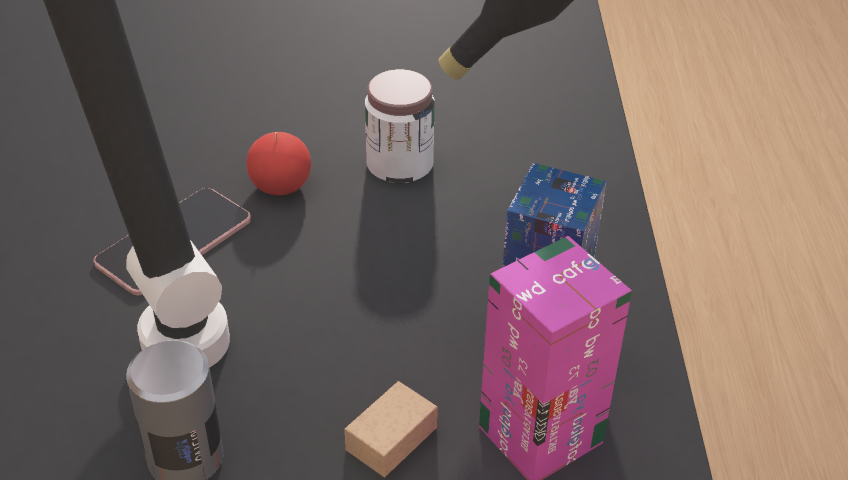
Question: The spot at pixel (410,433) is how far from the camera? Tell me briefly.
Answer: Around 998 mm.

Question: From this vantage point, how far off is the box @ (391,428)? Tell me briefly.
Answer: 998 mm or so.

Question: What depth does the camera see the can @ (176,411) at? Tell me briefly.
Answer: It's about 916 mm away.

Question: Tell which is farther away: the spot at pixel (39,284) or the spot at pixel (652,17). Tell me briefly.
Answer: It would be the spot at pixel (652,17).

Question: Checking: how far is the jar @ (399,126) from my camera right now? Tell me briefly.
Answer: The depth is 1234 mm.

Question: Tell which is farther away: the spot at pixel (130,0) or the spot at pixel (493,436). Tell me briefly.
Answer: That's the spot at pixel (130,0).

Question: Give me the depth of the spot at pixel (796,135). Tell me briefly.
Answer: Close to 2772 mm.

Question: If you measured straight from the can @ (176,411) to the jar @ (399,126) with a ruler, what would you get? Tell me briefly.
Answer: It's about 445 mm.

